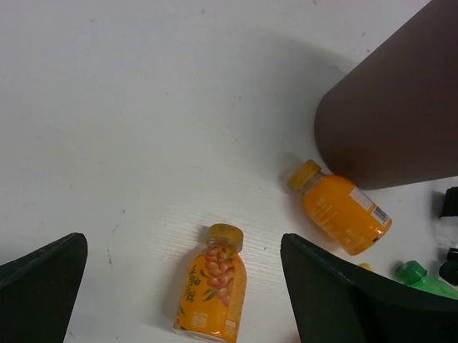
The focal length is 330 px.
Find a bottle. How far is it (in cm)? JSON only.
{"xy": [208, 312], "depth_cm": 28.7}
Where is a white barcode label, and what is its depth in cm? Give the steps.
Pixel: (358, 196)
Endpoints: (352, 190), (370, 207)
Size in the image = √((370 - 352)² + (207 - 190)²) = 25 px
Real size ≈ 2.6 cm
Distance from the camera = focal length × real size / size in the image = 330 × 2.6 / 25 = 34.3 cm
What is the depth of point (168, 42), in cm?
40.2
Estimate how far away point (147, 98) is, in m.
0.383
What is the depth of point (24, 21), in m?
0.362
